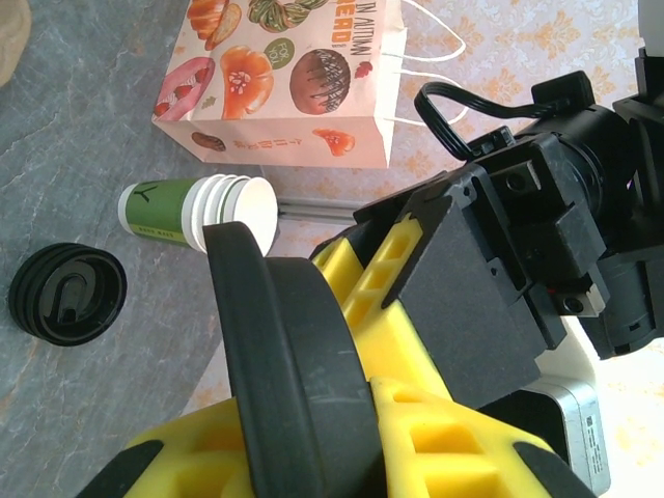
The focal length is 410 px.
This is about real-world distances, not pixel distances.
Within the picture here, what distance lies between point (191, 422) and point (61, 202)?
40.0 centimetres

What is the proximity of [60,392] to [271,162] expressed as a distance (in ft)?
1.154

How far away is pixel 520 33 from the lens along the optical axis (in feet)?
1.804

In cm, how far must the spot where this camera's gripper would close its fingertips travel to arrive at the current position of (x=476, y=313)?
4.7

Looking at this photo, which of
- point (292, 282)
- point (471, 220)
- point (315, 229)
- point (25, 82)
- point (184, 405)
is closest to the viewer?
point (292, 282)

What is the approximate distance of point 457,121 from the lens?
662 millimetres

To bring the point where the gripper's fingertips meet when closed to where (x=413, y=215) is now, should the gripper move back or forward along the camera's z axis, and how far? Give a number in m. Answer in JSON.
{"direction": "forward", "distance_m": 0.029}

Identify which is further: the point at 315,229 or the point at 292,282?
the point at 315,229

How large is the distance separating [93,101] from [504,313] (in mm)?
443

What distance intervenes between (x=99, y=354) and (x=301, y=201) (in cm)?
52.0

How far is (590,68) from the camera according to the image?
555 mm

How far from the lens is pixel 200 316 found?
2.014ft

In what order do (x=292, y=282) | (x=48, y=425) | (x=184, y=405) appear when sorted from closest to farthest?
1. (x=292, y=282)
2. (x=48, y=425)
3. (x=184, y=405)

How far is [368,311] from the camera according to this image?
0.106 metres

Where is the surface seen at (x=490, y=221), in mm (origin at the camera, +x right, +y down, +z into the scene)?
(48, -8, 127)

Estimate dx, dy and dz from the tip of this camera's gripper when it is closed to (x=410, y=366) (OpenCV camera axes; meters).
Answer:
(0.018, -0.005, 0.007)

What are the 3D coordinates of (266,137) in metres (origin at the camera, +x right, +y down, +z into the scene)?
(-0.083, -0.128, 0.478)

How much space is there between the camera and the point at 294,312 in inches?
2.85

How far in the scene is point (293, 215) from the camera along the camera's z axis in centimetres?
88.2

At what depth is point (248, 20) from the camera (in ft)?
1.567

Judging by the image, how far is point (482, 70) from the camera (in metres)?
0.595

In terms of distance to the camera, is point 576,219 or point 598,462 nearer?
point 576,219

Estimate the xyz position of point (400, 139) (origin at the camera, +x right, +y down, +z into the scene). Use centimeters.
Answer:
(11.5, -18.8, 71.8)

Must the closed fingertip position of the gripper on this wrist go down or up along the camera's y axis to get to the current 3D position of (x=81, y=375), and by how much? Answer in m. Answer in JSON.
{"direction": "down", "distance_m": 0.101}

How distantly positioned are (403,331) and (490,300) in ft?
0.109

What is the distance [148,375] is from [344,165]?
0.369 meters

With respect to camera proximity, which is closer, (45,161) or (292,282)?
(292,282)
